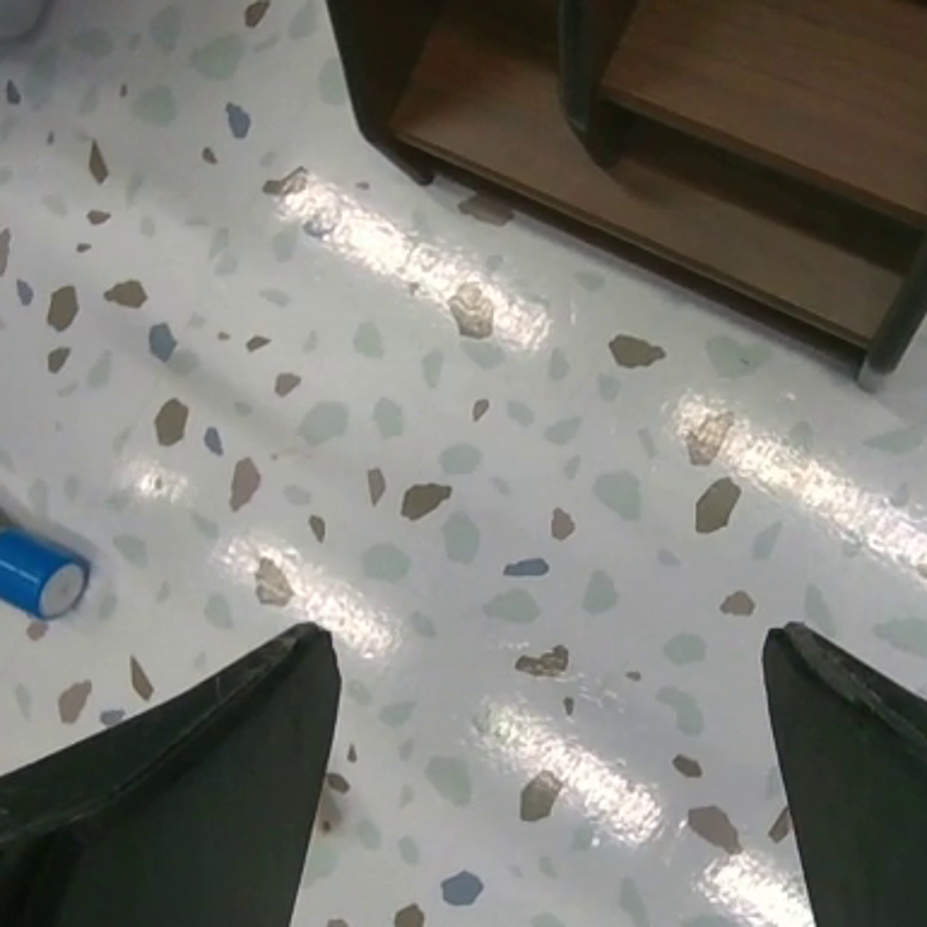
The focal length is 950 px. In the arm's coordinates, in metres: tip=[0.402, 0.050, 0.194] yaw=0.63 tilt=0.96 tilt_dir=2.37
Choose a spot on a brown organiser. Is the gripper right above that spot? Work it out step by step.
Brown organiser: at (790, 116)
Going straight down, the gripper lands at: (671, 610)
Gap right in the picture ≈ 0.040 m
Gap up in the picture ≈ 0.127 m
Picture right, in the arm's axes = (cos(yaw), sin(yaw)) = (cos(0.63), sin(0.63)) = (0.808, 0.589)
Picture up, in the arm's axes = (-sin(yaw), cos(yaw)) = (-0.589, 0.808)
Move = gap right * picture right + gap up * picture up = 0.040 * (0.808, 0.589) + 0.127 * (-0.589, 0.808) = (-0.042, 0.126) m
New position = tip + move = (0.402, 0.050) + (-0.042, 0.126) = (0.360, 0.176) m
Distance to move = sqrt((-0.042)^2 + 0.126^2) = 0.133 m
Lined up (within 0.02 m)? 0.133 >= 0.02, so no
